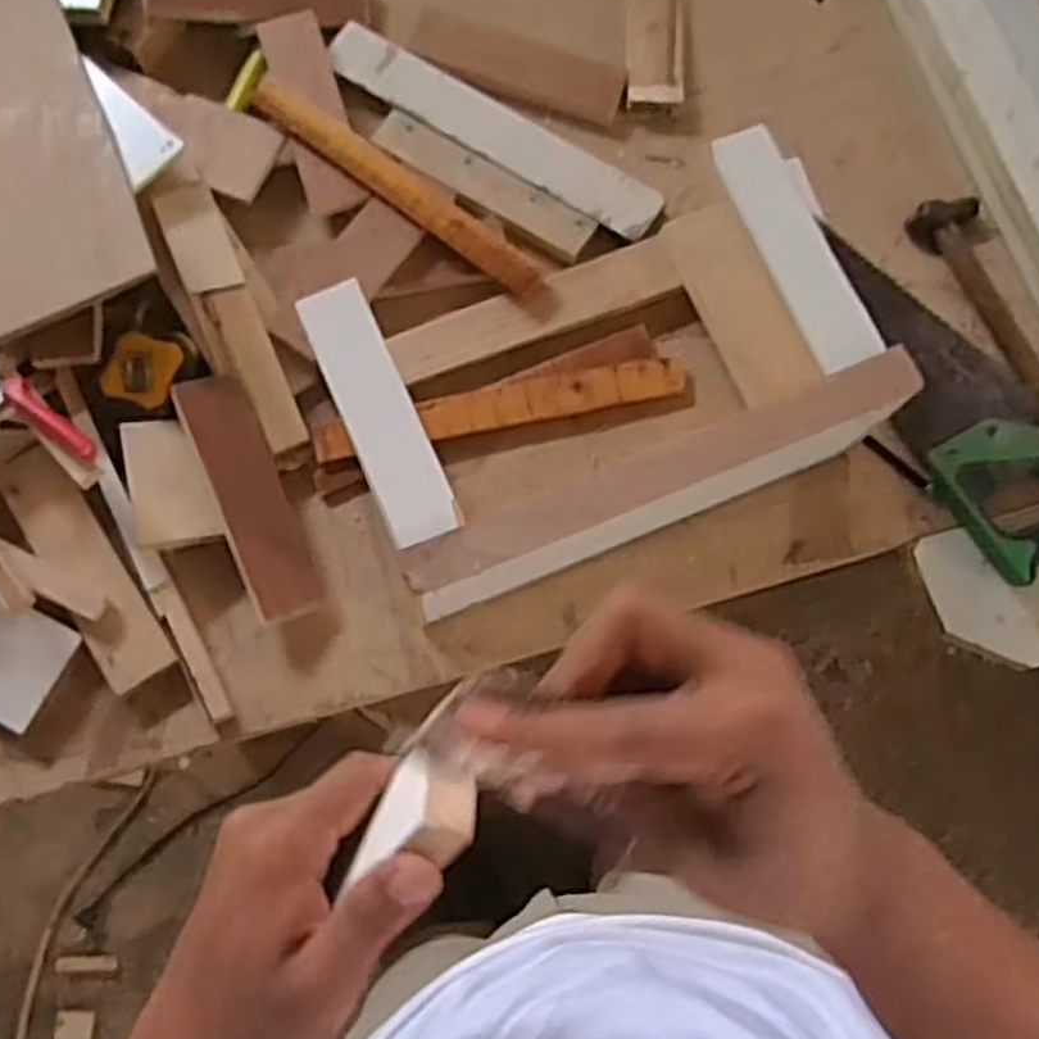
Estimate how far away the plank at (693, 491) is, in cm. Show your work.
Opposite edges: (414, 590), (920, 379)
True span ≈ 39.6 cm
Apparent span = √((920 − 414)² + (590 − 379)²) = 548 px
Focal length ≈ 930 px
Depth = focal length × true span ÷ apparent span = 930 × 39.6 ÷ 548 = 67.2 cm
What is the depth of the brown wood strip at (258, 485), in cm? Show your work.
Opposite edges: (203, 378), (299, 618)
True span ≈ 20.0 cm
Apparent span = √((299 − 203)² + (618 − 378)²) = 258 px
Depth = focal length × true span ÷ apparent span = 930 × 20.0 ÷ 258 = 72.1 cm
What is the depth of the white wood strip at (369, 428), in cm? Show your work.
Opposite edges: (320, 290), (432, 540)
True span ≈ 18.8 cm
Apparent span = √((432 − 320)² + (540 − 290)²) = 274 px
Depth = focal length × true span ÷ apparent span = 930 × 18.8 ÷ 274 = 63.8 cm
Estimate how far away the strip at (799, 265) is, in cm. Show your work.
Opposite edges: (738, 131), (858, 364)
True span ≈ 18.4 cm
Apparent span = √((858 − 738)² + (364 − 131)²) = 262 px
Depth = focal length × true span ÷ apparent span = 930 × 18.4 ÷ 262 = 65.3 cm
